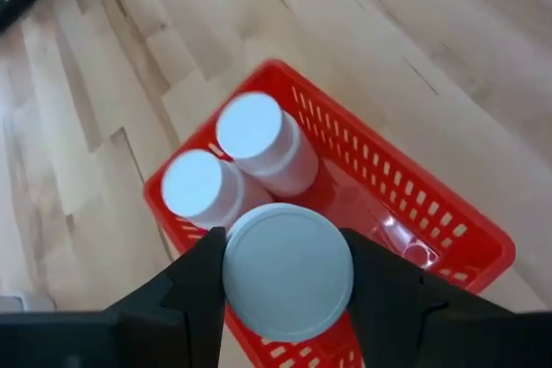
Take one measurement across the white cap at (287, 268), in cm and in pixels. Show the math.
Real size ≈ 3.5 cm
Endpoints: (287, 204), (287, 341)
Size in the image = 341 - 204 = 137 px
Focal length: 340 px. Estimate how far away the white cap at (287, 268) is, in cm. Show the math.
Depth = focal length × real size / size in the image = 340 × 3.5 / 137 = 8.7 cm
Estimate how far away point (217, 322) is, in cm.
8.7
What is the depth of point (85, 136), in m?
0.323
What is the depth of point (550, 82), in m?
0.187
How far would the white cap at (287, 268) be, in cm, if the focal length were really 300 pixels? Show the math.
Depth = focal length × real size / size in the image = 300 × 3.5 / 137 = 7.7 cm
